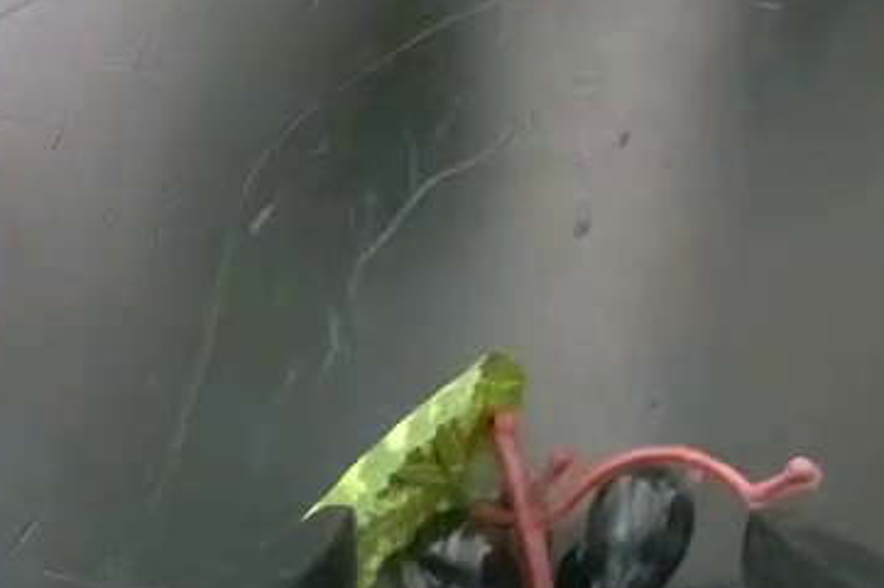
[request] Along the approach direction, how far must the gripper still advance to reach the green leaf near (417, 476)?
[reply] 23 millimetres.
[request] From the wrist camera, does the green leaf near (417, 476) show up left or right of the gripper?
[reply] Left.
